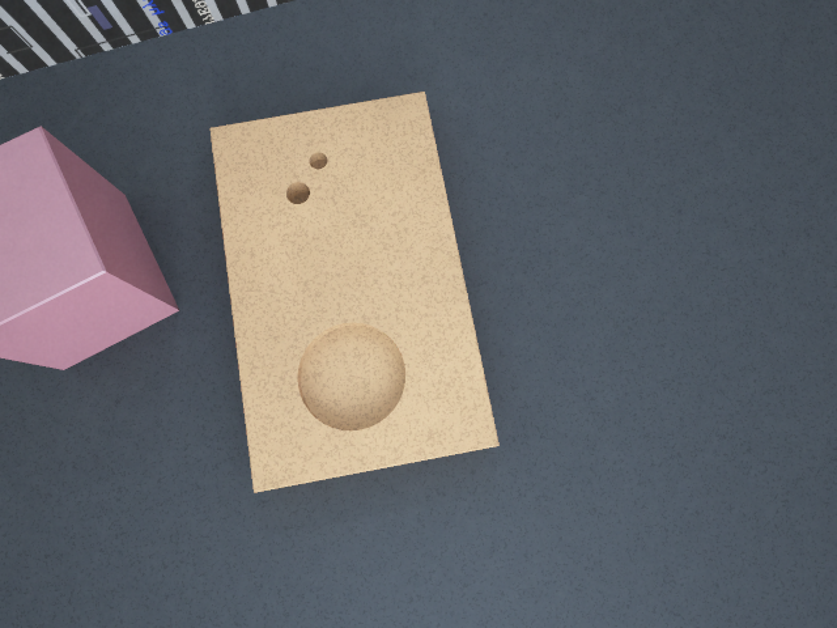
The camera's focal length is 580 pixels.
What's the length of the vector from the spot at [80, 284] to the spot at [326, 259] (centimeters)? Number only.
9.5

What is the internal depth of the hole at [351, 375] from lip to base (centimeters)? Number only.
0.6

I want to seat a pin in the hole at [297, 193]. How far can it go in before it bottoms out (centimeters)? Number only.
1.2

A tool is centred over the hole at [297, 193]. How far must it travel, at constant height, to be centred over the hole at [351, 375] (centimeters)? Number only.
8.7

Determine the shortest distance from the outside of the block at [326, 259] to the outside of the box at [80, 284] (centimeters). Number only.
3.0

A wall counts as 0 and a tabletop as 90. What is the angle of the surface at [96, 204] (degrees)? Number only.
0

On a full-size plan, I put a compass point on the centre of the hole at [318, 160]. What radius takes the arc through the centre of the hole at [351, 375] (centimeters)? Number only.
10.1

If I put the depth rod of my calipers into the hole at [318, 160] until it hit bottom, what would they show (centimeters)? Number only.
0.7

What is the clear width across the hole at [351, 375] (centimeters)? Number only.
4.6

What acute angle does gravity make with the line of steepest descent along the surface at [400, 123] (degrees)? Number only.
90

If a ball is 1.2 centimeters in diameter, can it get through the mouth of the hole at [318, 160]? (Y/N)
N

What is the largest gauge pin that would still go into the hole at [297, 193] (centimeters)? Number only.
1.1

